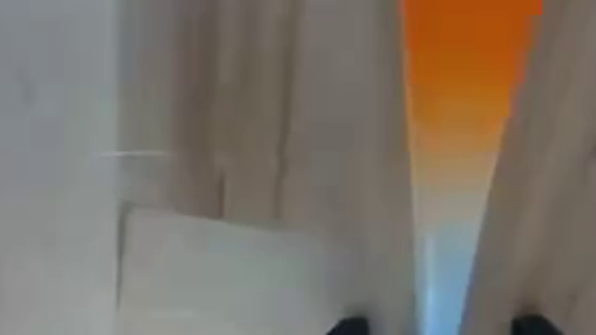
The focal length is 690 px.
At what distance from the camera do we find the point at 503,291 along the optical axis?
3.41 inches

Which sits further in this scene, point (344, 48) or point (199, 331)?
point (199, 331)

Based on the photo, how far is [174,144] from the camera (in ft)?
0.268

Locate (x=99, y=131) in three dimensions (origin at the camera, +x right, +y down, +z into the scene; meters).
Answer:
(-0.022, -0.004, 0.083)

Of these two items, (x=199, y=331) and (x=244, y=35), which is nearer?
(x=244, y=35)

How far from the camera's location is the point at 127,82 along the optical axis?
7.9 cm

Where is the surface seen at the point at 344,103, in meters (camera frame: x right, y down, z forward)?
(0.005, -0.007, 0.077)

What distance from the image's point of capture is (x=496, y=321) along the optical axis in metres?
0.089

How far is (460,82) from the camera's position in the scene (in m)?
0.075

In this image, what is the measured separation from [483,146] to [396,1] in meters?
0.019

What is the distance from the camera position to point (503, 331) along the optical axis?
91 millimetres

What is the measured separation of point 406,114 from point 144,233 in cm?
3.6

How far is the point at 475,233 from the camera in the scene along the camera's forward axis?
0.273 ft

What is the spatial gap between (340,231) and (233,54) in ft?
0.081

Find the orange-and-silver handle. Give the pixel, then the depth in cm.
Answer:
[451, 122], 7.7 cm

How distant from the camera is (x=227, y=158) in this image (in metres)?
0.082

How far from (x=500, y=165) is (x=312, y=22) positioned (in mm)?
27
